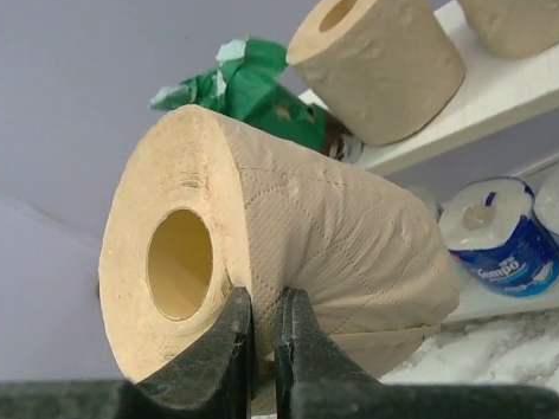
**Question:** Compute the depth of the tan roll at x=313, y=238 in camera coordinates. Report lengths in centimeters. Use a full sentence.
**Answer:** The tan roll at x=313, y=238 has a depth from the camera of 14.9 cm.

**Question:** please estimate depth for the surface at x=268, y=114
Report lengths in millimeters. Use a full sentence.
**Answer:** The surface at x=268, y=114 is at a depth of 399 mm.

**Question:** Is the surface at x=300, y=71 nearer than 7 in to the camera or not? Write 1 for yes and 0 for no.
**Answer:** 0

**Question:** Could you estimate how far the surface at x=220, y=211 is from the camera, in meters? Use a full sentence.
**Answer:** In this image, the depth of the surface at x=220, y=211 is roughly 0.149 m.

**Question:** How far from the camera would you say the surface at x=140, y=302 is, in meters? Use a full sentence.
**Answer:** The z-distance from the camera to the surface at x=140, y=302 is 0.181 m.

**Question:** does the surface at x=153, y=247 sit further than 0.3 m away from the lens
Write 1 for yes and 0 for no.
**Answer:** 0

